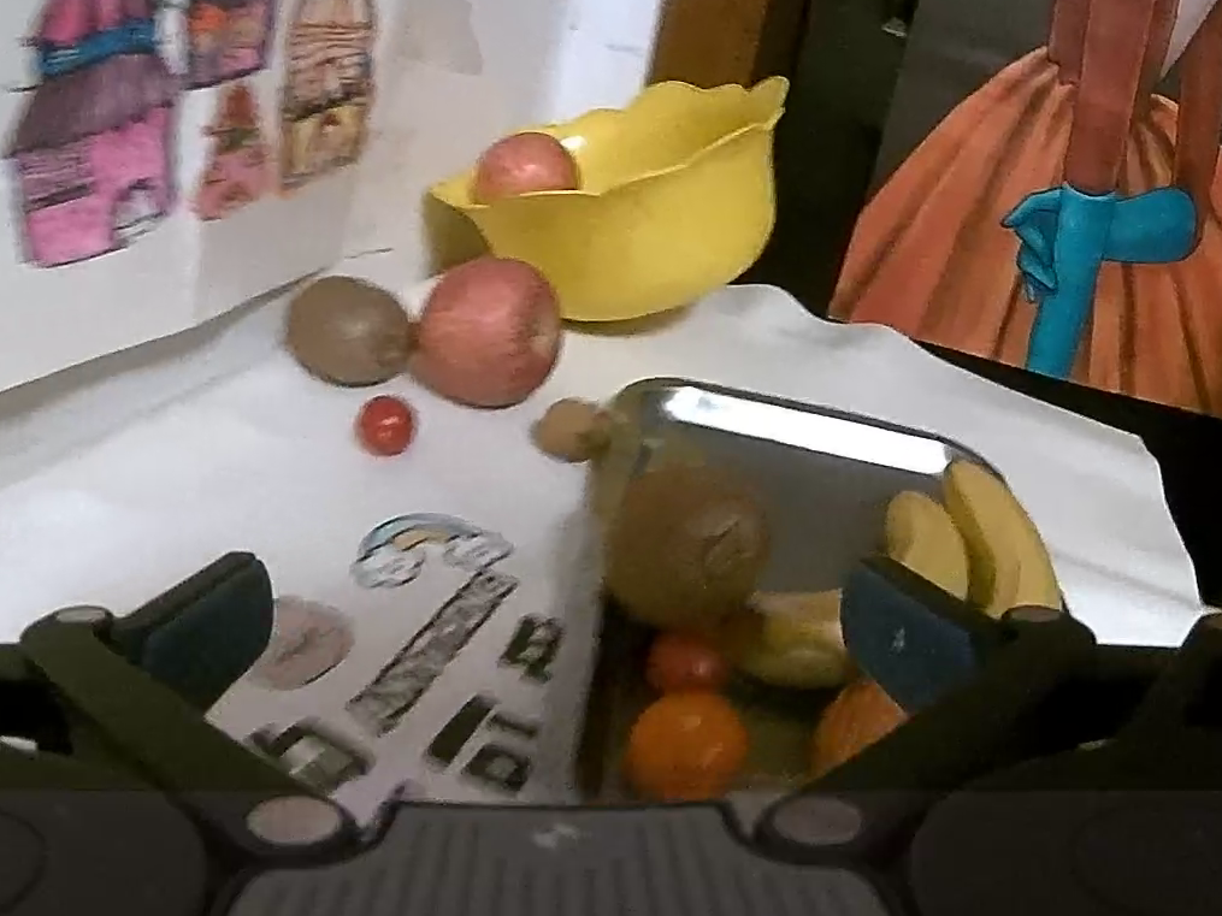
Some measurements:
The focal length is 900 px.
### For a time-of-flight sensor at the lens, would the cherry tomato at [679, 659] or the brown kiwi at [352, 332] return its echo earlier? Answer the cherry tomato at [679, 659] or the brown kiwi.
the cherry tomato

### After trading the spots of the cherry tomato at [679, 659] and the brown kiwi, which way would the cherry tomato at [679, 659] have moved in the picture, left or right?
left

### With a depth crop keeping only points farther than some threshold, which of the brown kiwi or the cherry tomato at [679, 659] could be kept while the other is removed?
the brown kiwi

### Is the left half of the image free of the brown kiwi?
no

